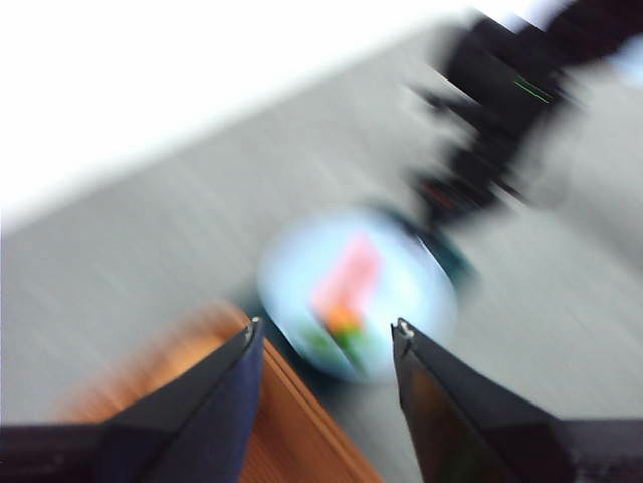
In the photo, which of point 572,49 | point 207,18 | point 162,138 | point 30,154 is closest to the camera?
point 572,49

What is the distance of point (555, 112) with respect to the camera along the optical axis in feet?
1.220

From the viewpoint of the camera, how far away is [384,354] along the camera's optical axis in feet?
1.588

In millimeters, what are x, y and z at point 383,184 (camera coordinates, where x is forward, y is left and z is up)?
(689, -82, 87)

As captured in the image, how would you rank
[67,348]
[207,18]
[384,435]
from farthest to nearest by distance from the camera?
1. [207,18]
2. [67,348]
3. [384,435]

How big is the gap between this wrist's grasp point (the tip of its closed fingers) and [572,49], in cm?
33.2

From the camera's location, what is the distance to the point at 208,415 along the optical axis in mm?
86

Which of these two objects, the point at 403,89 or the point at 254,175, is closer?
the point at 254,175

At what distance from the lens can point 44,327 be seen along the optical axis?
547 millimetres

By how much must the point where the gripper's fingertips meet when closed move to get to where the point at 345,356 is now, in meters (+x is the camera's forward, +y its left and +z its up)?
(0.349, -0.017, -0.094)

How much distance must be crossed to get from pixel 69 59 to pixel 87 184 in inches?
7.44

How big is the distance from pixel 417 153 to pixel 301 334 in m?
0.378

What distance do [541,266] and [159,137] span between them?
63.7 cm

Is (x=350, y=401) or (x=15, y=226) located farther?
(x=15, y=226)

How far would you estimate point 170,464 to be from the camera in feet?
0.234

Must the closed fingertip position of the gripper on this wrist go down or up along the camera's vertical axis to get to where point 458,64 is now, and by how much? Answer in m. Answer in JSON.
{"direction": "up", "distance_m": 0.172}

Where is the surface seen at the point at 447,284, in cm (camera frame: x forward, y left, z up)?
(54.4, -14.1, -5.0)

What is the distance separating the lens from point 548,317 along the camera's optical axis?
0.509m

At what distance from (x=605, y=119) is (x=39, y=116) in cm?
87.0

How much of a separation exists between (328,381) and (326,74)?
651 millimetres

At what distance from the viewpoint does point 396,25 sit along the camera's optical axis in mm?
1013

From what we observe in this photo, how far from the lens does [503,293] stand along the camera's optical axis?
53.6cm

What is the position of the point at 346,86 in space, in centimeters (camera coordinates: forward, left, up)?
(88.0, -3.3, 30.0)

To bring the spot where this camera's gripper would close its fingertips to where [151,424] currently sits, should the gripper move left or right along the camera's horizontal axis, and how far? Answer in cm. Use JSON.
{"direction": "left", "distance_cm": 3.0}

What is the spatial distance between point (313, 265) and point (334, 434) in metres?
0.242

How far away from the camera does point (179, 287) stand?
0.578 meters

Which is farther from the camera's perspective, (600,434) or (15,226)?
(15,226)
